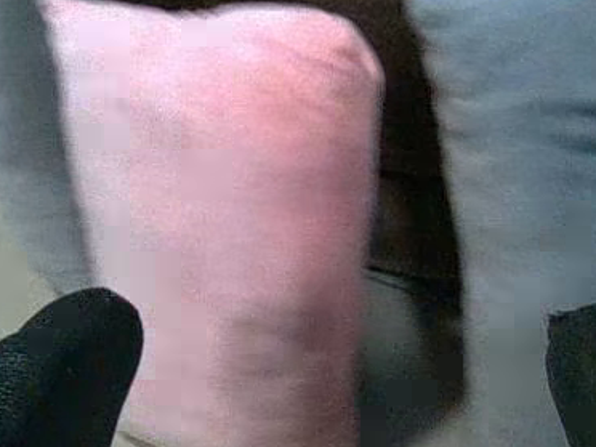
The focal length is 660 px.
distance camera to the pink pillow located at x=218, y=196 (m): 0.402
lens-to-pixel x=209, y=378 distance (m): 0.465
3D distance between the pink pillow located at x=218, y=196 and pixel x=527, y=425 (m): 0.242
